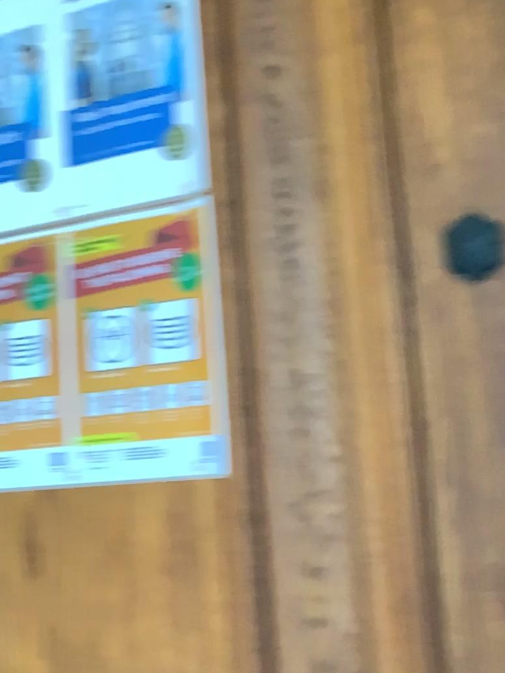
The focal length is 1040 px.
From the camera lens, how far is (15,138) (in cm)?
128

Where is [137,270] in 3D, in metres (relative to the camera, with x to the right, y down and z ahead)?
(-0.13, -0.07, 1.17)

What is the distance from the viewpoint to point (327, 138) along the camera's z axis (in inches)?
42.0

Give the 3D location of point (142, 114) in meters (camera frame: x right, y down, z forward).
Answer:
(-0.13, -0.25, 1.18)

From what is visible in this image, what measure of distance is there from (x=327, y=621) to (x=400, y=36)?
585 mm

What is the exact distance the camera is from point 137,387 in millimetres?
1161

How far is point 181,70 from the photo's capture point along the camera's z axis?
3.77 feet

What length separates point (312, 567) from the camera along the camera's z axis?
3.42 feet

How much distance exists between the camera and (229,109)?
110 cm

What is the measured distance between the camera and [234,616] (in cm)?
107

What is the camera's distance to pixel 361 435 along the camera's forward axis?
1.02 metres

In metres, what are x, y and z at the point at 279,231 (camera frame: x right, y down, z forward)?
(0.03, -0.11, 1.08)

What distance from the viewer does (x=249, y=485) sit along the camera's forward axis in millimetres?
1061

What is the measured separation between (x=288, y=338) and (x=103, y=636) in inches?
15.5
